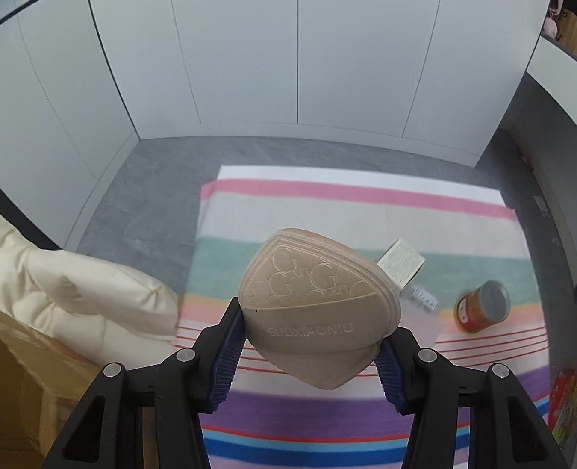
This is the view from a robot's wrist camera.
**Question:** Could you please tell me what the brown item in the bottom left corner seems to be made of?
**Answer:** Cardboard

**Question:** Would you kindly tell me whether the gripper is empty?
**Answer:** No, the gripper is holding a beige object.

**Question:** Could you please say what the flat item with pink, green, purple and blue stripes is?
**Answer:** A striped cloth

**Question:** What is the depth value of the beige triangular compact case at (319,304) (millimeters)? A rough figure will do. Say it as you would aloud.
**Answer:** eighty-seven millimetres

